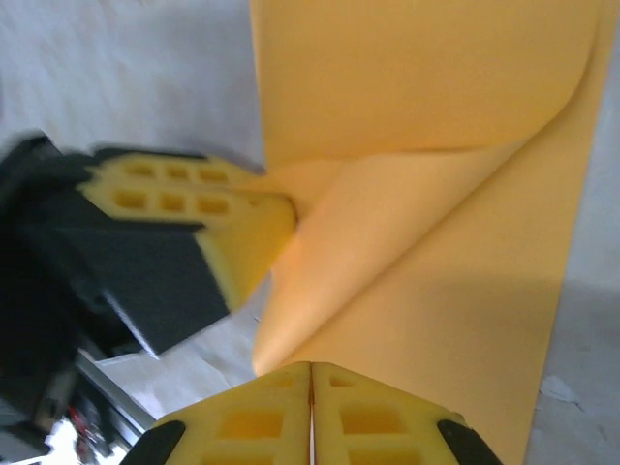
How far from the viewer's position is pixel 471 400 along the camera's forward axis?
0.375ft

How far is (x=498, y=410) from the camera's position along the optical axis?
0.360ft

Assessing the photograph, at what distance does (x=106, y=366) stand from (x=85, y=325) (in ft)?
0.813

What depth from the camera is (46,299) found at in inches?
4.44

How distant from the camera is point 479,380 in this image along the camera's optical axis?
11.1 cm

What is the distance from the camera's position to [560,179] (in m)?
0.087

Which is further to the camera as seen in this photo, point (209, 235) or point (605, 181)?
point (209, 235)

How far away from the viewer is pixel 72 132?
0.842ft

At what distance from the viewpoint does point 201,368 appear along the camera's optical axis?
219mm

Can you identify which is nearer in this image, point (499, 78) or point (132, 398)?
point (499, 78)

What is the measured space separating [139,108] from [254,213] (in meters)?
0.117

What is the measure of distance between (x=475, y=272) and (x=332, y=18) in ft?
0.278

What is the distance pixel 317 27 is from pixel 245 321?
0.126 m

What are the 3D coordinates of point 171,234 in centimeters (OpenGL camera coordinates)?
(-3.8, 0.0, -10.4)

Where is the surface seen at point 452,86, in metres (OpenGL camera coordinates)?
(0.036, 0.038, -0.097)

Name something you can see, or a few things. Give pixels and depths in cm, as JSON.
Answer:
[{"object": "sheet", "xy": [417, 107], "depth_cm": 10.4}]

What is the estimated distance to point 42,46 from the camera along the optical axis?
0.255 meters
